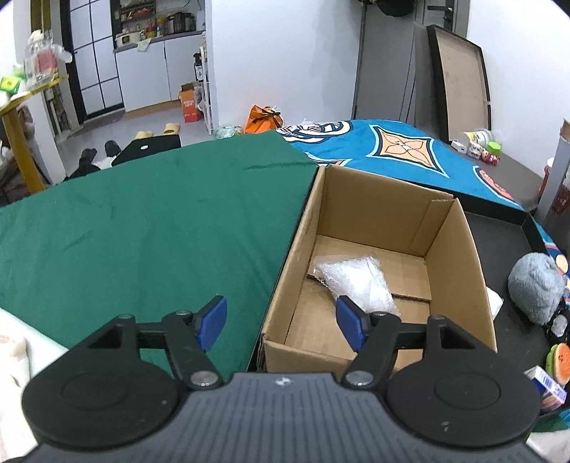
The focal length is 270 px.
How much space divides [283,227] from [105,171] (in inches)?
17.50

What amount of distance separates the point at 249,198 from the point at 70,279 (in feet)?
1.015

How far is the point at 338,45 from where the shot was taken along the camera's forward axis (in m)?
1.301

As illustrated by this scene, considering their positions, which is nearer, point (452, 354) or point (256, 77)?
point (452, 354)

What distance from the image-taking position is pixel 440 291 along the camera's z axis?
23.3 cm

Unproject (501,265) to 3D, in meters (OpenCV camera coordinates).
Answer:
(0.326, 0.042, 0.292)

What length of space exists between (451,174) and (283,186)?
14.55 inches

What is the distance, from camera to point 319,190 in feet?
0.849

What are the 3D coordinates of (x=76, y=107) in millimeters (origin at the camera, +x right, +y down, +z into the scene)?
(-2402, -1516, 2129)

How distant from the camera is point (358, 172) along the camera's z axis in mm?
262

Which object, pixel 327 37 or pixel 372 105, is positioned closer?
pixel 327 37

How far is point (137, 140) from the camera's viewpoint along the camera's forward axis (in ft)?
3.798

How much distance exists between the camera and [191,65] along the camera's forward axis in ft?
6.677

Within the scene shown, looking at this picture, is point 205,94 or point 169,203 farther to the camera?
point 205,94

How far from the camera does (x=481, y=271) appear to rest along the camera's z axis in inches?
6.52

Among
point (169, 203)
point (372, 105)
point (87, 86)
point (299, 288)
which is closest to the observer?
point (299, 288)

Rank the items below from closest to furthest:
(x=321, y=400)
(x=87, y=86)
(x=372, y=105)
(x=321, y=400) → (x=372, y=105) → (x=87, y=86)

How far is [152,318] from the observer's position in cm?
25.9

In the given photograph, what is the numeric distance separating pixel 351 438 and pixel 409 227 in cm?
27.9

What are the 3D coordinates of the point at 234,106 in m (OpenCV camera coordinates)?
(-0.273, -0.754, 1.385)

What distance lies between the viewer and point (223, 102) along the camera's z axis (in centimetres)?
134.9

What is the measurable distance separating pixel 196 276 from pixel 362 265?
0.189 m

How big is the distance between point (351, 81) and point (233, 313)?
5.741 ft
